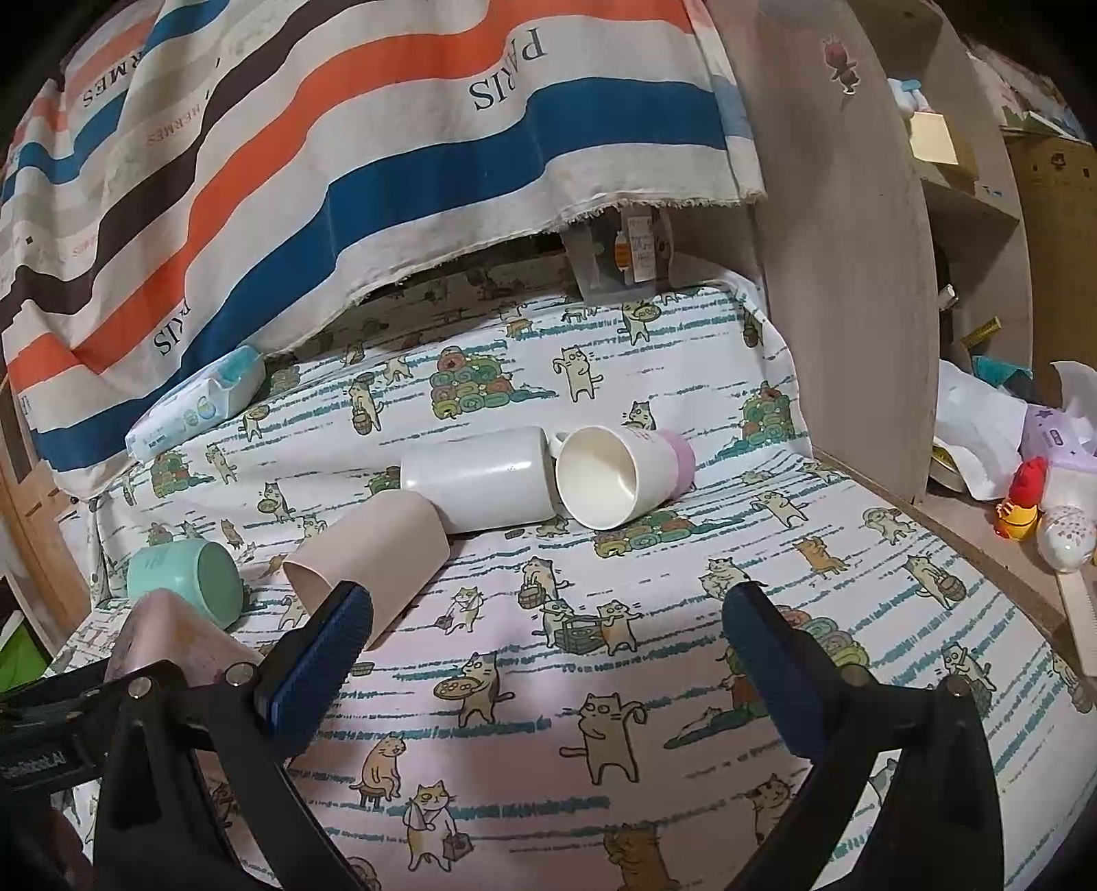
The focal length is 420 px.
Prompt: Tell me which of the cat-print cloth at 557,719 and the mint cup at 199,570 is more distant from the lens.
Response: The mint cup.

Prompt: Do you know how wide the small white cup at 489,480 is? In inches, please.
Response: 2.8 inches.

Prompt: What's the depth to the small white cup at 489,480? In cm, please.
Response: 30.7 centimetres.

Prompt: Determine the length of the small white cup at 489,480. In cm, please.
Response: 10.2 centimetres.

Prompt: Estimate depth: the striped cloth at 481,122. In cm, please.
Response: 29.6 centimetres.

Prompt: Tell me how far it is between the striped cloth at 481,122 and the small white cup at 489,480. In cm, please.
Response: 33.3 centimetres.

